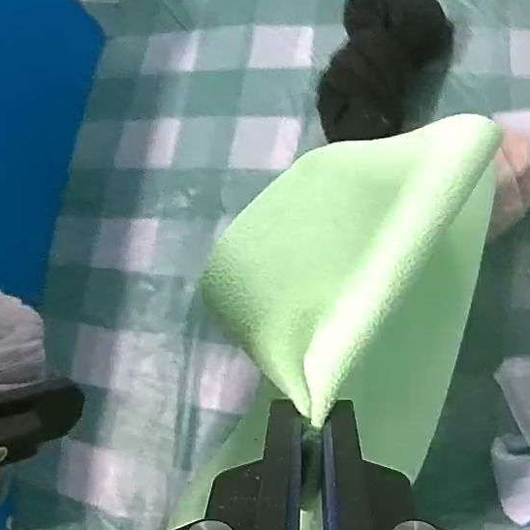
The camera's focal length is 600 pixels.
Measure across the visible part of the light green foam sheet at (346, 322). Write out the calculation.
Actual size ~ 6.7 cm
Opposite edges: (207, 305), (460, 337)
Size in the image = sqrt((460 - 207)**2 + (337 - 305)**2) = 255 px
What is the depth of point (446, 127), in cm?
14.6
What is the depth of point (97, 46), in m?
0.34
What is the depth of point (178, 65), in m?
0.32
